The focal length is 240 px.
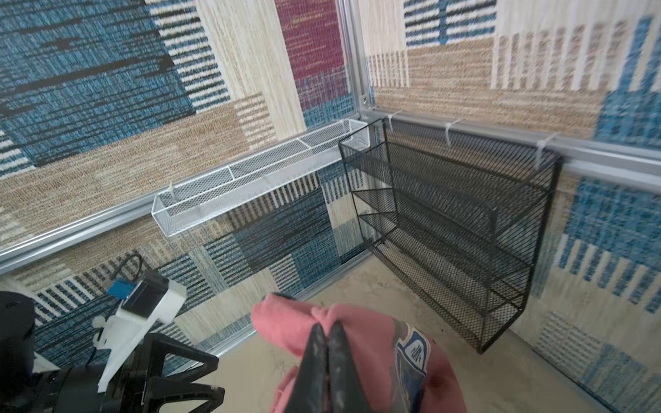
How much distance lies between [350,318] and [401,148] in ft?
1.58

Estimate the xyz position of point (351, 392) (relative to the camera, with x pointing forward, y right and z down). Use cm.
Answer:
(6.3, 0.5, 4.5)

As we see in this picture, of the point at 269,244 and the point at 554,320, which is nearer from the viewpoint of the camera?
the point at 554,320

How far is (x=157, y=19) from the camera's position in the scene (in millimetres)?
380

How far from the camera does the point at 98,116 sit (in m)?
0.39

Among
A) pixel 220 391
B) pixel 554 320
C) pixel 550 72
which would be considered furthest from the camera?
pixel 554 320

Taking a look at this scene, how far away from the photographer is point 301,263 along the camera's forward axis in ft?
2.37

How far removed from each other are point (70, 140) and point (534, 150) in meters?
0.68

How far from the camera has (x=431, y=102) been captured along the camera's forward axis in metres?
0.44

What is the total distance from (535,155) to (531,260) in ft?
0.55

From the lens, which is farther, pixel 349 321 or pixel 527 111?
pixel 527 111

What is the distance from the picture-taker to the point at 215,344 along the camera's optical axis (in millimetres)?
677

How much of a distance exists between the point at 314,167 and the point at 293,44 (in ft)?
0.79

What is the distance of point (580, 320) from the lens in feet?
1.28

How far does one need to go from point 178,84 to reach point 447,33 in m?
0.46

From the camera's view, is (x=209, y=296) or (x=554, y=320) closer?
(x=554, y=320)

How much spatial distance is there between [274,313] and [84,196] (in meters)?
0.53

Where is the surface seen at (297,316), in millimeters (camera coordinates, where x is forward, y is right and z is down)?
(98, -13, 41)

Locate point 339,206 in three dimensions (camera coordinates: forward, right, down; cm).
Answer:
(71.1, 2.5, 0.1)

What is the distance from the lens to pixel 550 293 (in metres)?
0.41

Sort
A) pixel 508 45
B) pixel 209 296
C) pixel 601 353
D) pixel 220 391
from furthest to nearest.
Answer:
1. pixel 209 296
2. pixel 601 353
3. pixel 508 45
4. pixel 220 391

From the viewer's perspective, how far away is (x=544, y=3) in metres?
0.26

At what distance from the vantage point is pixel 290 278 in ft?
2.38
